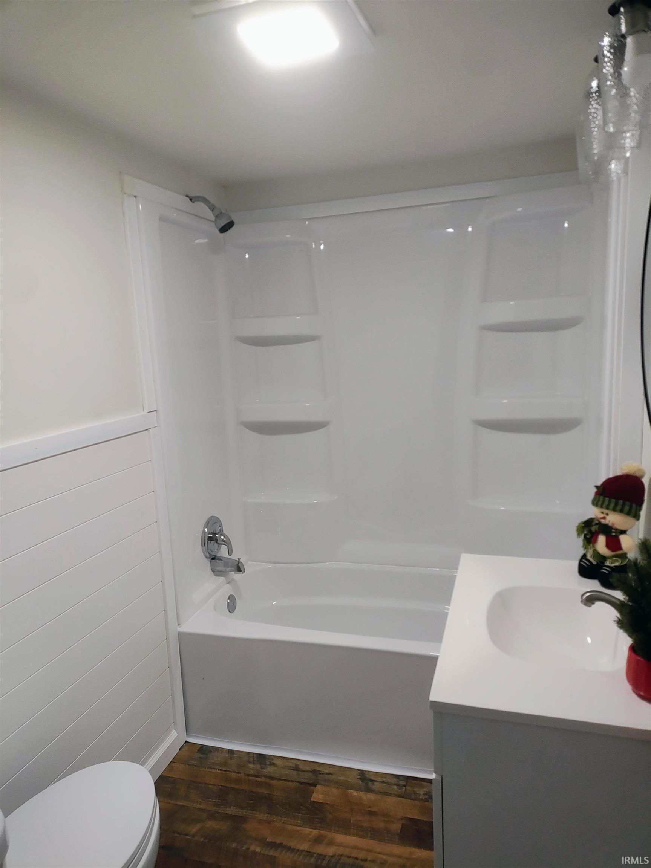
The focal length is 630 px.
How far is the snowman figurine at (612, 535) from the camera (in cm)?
163.5
